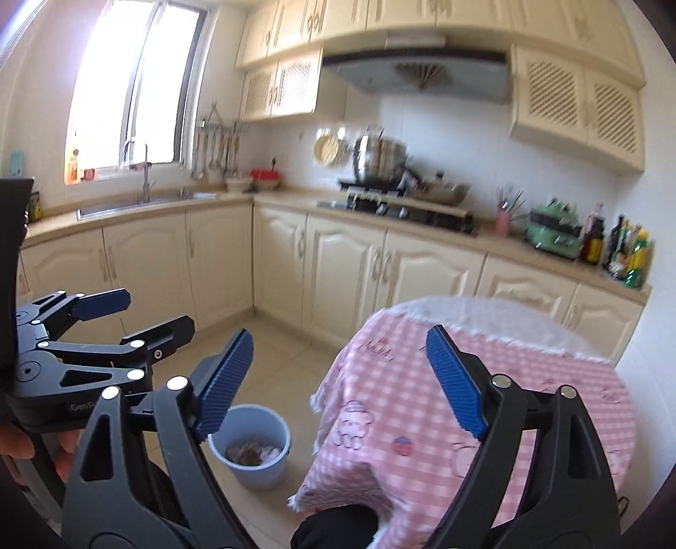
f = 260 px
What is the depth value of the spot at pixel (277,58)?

approximately 136.2 centimetres

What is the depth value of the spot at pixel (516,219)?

approximately 117.1 centimetres

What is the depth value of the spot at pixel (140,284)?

approximately 93.0 centimetres

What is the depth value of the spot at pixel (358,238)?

approximately 111.3 centimetres

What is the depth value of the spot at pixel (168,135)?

approximately 141.0 centimetres

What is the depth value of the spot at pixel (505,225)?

approximately 110.8 centimetres

